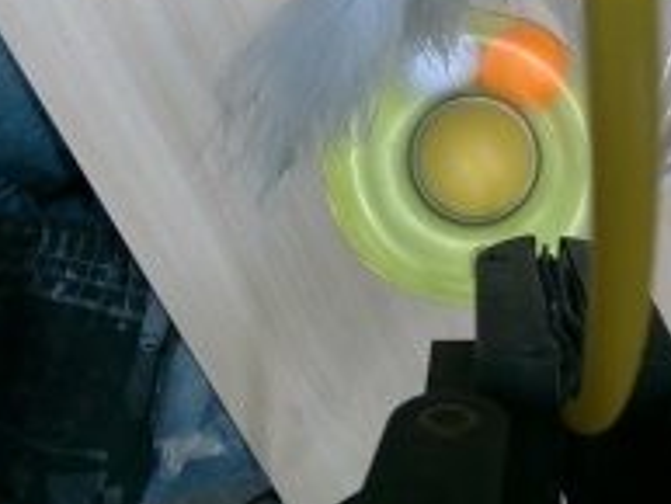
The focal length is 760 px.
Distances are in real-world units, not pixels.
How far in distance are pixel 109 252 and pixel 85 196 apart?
79mm

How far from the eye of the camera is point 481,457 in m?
0.068

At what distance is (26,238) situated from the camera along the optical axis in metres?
0.439

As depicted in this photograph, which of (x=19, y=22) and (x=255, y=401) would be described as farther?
(x=255, y=401)

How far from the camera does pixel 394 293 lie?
16.12 inches

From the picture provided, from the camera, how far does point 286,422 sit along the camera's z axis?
437mm

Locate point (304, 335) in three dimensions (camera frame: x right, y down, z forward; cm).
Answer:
(-1.5, 4.5, 42.1)

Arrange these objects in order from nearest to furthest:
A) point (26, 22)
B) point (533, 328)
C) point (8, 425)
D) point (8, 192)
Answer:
point (533, 328)
point (26, 22)
point (8, 425)
point (8, 192)

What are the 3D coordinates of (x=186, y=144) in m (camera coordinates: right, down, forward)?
(-0.071, -0.054, 0.397)

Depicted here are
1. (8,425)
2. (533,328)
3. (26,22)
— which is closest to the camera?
(533,328)

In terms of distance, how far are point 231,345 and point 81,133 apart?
0.428ft

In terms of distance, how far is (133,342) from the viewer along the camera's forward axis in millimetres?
429

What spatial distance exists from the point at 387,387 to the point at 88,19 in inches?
9.41

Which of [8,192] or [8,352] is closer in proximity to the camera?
[8,352]

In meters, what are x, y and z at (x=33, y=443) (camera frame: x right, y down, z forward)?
(-0.151, 0.098, 0.422)

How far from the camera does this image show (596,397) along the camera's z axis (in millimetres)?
73

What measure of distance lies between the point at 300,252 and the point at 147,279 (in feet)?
0.290

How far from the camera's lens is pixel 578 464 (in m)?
0.079

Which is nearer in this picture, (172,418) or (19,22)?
(19,22)

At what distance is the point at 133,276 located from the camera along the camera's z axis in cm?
43.7

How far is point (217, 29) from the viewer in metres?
0.380

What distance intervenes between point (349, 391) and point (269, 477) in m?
0.071
